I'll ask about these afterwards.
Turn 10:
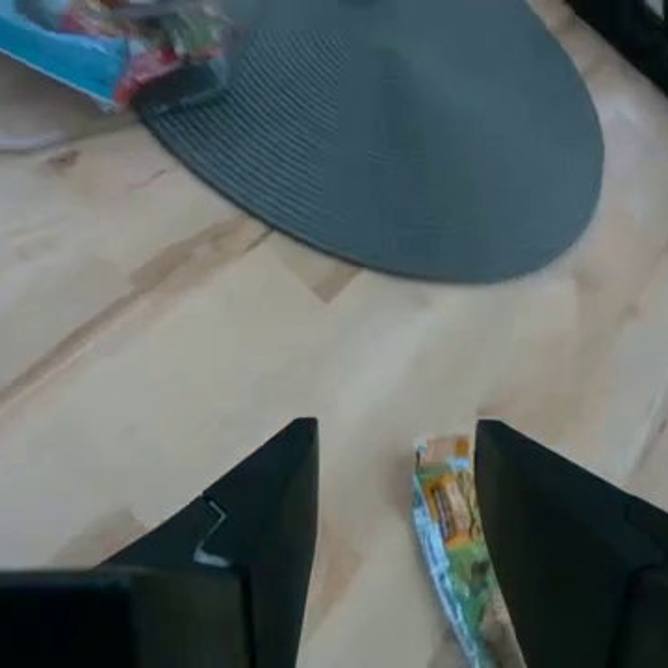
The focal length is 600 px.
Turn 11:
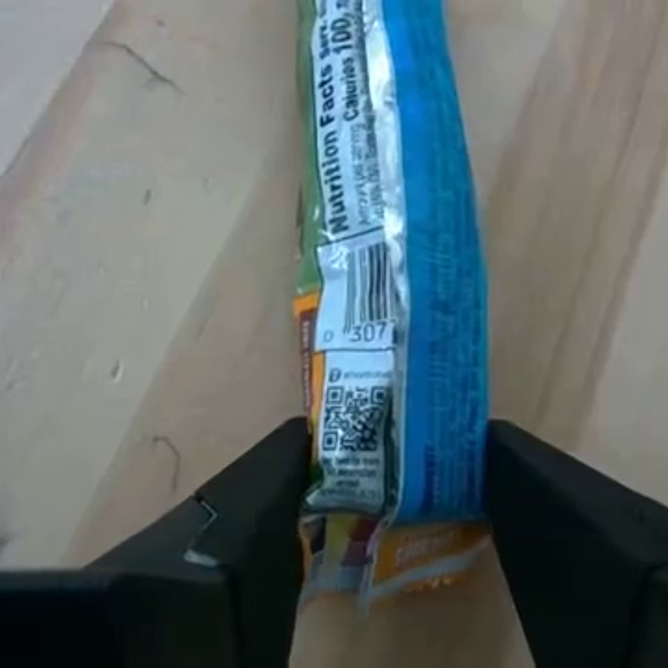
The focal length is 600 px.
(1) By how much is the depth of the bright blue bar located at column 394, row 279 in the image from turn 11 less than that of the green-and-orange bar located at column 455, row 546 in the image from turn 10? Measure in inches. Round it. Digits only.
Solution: 6
